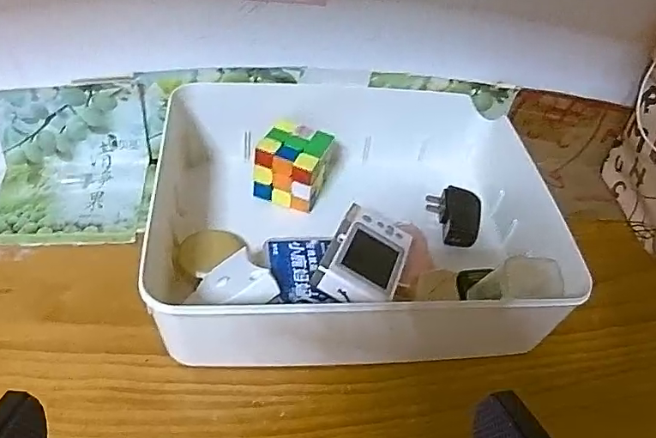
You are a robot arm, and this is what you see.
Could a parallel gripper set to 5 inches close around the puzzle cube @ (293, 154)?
Yes
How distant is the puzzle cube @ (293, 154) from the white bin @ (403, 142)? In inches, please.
5.3
